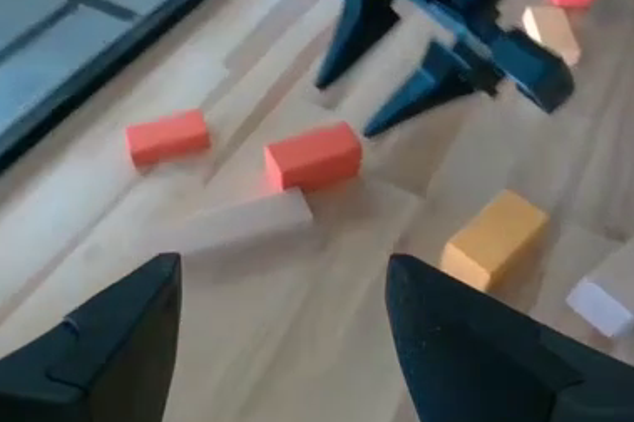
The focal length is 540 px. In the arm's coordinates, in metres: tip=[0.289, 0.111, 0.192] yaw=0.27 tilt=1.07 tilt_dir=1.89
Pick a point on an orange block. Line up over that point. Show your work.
Orange block: pixel (311, 159)
Going straight down, the gripper lands: below the picture
Error right in the picture ≈ 0.021 m
Error up in the picture ≈ 0.196 m
Picture right, in the arm's axes = (cos(yaw), sin(yaw)) = (cos(0.27), sin(0.27)) = (0.964, 0.267)
Picture up, in the arm's axes = (-sin(yaw), cos(yaw)) = (-0.267, 0.964)
Move = error right × picture right + error up × picture up = 0.021 × (0.964, 0.267) + 0.196 × (-0.267, 0.964) = (-0.032, 0.195) m
Target = tip + move = (0.289, 0.111) + (-0.032, 0.195) = (0.257, 0.306) m
Length of the move = √((-0.032)² + 0.195²) = 0.198 m
Lined up to begin with (within 0.02 m)? 0.198 ≥ 0.02, so no
